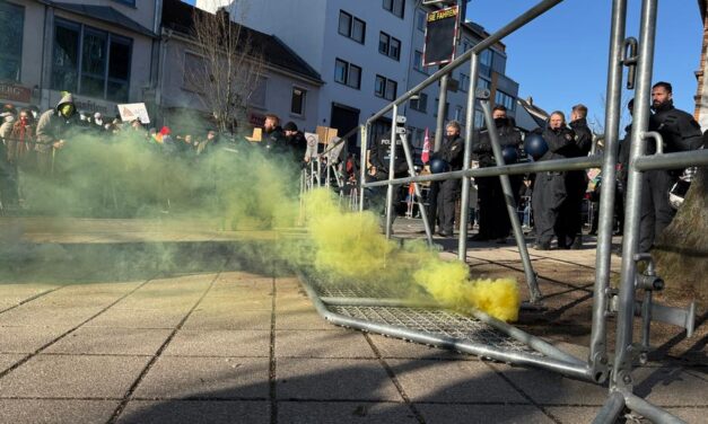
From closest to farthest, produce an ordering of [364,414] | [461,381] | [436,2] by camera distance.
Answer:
1. [364,414]
2. [461,381]
3. [436,2]

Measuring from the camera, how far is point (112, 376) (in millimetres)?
2146

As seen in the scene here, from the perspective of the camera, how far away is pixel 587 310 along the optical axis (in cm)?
355

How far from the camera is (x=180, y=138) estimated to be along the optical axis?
970 cm

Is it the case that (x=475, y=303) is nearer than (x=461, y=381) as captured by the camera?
No

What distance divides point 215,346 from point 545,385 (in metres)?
1.50

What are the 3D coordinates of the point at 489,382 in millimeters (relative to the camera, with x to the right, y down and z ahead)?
(560, 707, 2219)

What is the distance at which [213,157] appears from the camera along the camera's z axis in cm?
788

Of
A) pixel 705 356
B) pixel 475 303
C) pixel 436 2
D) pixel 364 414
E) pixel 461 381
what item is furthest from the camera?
pixel 436 2

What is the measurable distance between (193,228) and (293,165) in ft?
6.49

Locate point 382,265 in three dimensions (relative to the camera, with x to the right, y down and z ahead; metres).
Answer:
(0.25, 0.48, 4.77)

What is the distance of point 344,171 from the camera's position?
7129 mm

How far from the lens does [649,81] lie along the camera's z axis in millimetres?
1862

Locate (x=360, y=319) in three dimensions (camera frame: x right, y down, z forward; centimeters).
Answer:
(4, 61, 302)

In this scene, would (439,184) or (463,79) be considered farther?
(439,184)

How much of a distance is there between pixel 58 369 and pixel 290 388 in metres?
0.98

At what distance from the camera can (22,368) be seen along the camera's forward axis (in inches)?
86.7

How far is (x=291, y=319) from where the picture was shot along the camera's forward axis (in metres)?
3.14

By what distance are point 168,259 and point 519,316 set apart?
3335 millimetres

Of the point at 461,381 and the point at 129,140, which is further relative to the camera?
the point at 129,140

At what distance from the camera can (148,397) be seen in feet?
6.38

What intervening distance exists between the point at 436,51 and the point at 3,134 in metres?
7.03

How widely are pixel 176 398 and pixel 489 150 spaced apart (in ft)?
11.2
